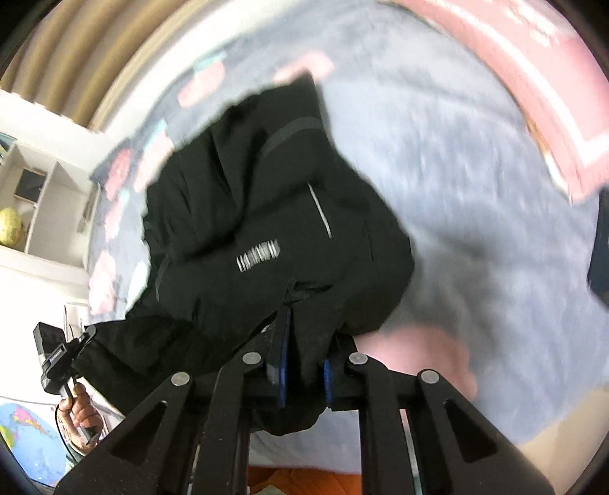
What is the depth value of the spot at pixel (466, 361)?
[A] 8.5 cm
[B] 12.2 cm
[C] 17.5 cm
C
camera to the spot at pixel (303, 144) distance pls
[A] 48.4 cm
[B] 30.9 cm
B
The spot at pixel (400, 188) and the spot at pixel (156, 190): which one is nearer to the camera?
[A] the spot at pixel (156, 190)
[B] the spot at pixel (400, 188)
B
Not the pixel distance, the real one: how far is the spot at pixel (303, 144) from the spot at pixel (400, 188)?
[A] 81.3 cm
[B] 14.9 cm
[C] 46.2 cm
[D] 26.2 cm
B
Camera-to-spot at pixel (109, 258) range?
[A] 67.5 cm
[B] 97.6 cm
A
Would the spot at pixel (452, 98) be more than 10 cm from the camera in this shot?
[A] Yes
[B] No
A
